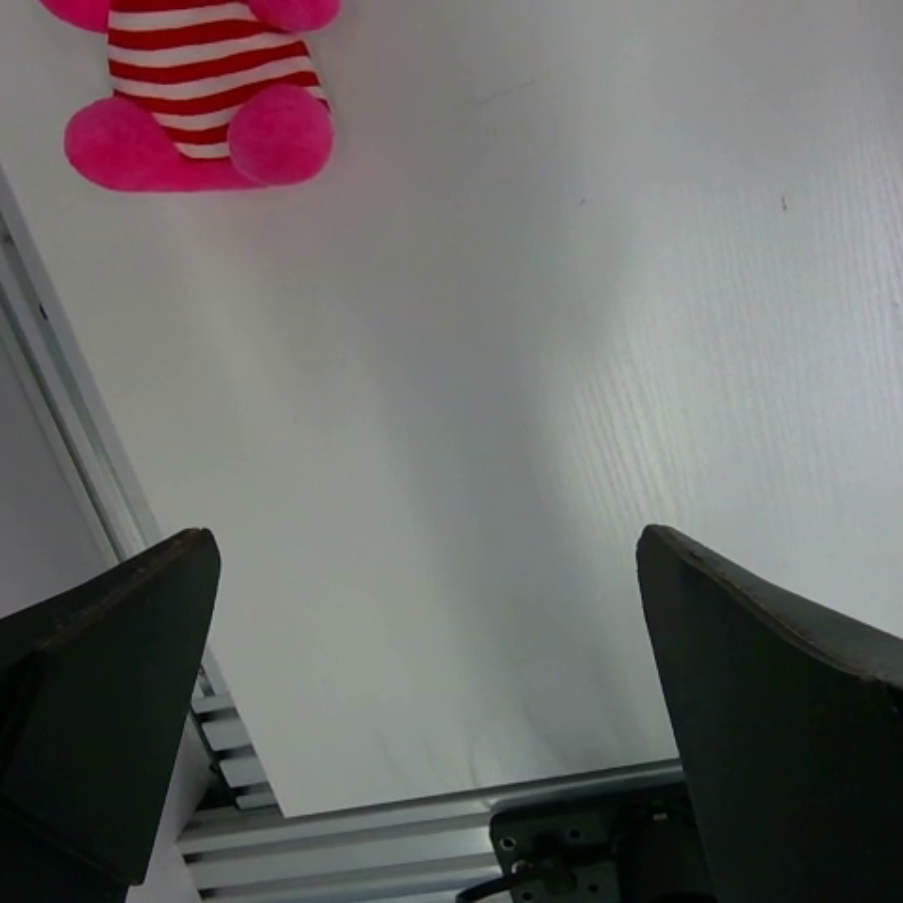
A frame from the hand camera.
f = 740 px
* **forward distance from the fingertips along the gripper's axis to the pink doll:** 207 mm
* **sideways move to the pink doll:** 84 mm left
